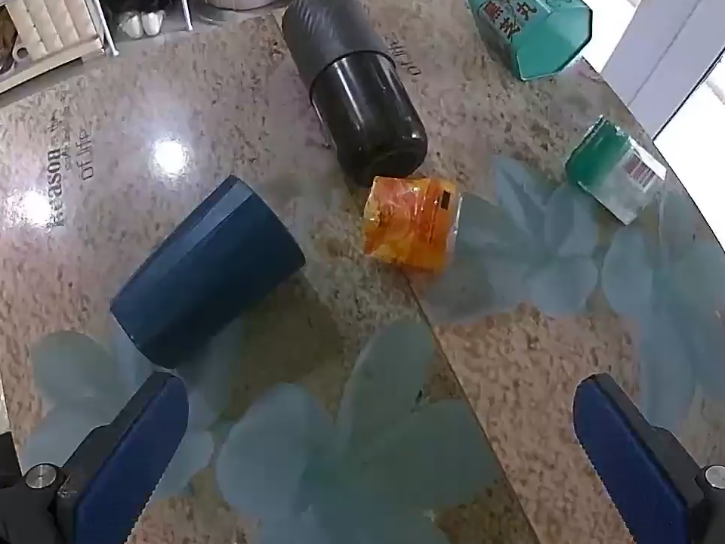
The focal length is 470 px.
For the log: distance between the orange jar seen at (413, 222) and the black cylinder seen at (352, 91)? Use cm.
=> I'd say 11.1 cm.
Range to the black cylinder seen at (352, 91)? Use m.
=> Estimated at 0.321 m.
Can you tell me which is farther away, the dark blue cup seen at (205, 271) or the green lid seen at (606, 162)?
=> My answer is the green lid.
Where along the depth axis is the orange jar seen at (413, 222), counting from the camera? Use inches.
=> Around 11.3 in.
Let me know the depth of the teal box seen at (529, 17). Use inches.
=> Roughly 14.9 in.
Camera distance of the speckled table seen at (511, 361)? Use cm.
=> I'd say 31.4 cm.
